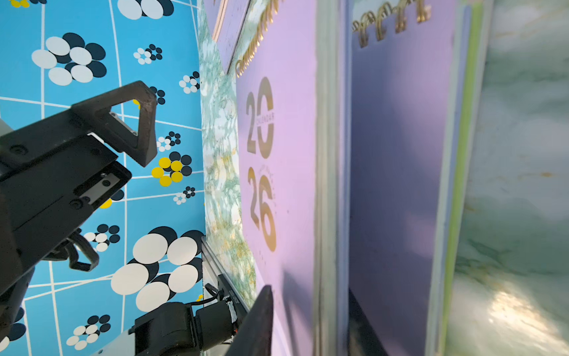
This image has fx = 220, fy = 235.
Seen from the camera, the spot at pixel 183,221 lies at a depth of 0.656 metres.
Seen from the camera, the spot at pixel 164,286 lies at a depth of 0.651 metres.
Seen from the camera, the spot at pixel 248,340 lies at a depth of 0.071 metres.
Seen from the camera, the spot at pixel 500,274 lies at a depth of 0.097 metres.
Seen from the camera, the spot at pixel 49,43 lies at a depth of 0.488 metres.
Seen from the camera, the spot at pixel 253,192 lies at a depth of 0.146 metres.
